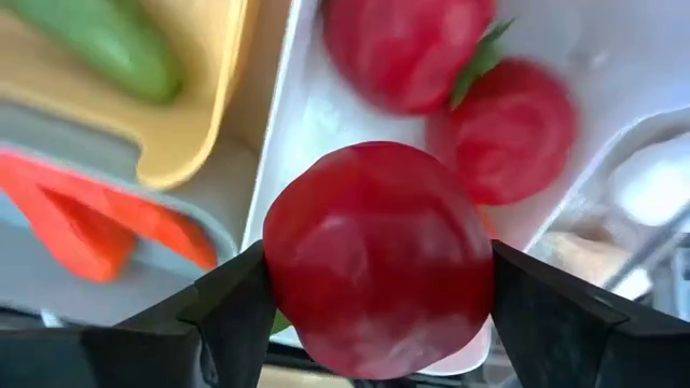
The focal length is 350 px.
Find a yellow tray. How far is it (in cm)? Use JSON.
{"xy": [46, 80], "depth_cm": 16.1}
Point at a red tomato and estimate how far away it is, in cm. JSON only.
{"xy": [380, 259], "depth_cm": 8.0}
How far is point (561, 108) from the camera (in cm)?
14.3
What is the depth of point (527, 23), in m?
0.163
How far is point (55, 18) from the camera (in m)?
0.145
